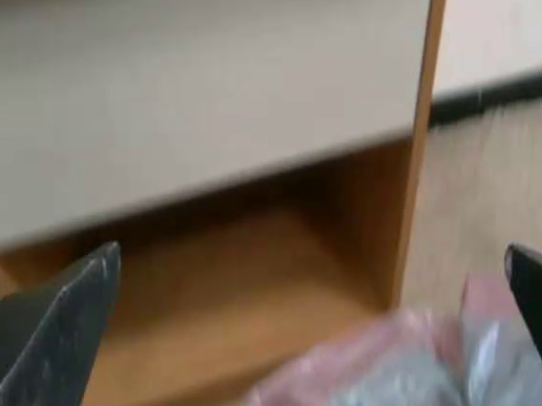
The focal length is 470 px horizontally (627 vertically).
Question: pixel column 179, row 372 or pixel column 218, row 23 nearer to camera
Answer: pixel column 218, row 23

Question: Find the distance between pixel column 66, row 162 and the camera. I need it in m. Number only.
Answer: 0.341

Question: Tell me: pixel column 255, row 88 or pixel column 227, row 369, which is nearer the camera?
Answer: pixel column 255, row 88

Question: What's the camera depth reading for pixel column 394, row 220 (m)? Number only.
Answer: 0.503

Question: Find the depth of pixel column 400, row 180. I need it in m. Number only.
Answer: 0.471

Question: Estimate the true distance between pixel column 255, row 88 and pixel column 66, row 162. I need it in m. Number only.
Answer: 0.145

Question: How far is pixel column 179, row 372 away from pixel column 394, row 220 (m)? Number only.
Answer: 0.278

